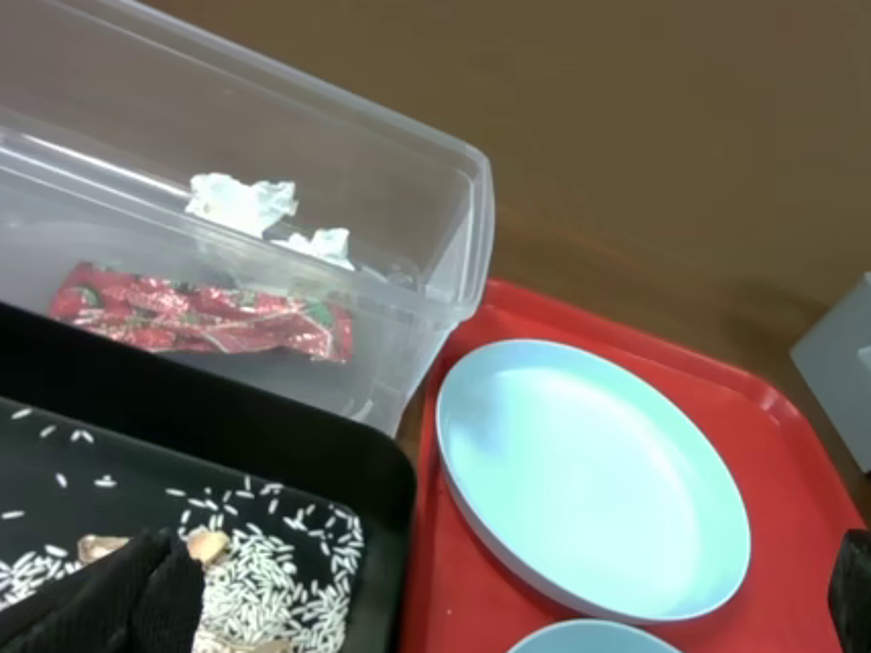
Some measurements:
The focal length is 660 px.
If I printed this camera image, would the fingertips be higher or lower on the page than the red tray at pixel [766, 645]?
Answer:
In the camera image, the fingertips appear higher than the red tray at pixel [766, 645].
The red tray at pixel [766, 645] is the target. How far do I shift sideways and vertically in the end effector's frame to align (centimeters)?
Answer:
The sideways and vertical offset from the gripper's axis to the red tray at pixel [766, 645] is 12.6 centimeters to the right and 21.3 centimeters down.
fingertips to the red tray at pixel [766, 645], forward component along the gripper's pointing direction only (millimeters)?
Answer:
155 millimeters.
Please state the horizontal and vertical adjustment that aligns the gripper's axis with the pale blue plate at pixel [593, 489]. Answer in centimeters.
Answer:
Go 4.3 centimeters to the right and 16.4 centimeters down.
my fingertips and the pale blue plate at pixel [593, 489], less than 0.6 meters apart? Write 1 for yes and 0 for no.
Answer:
1
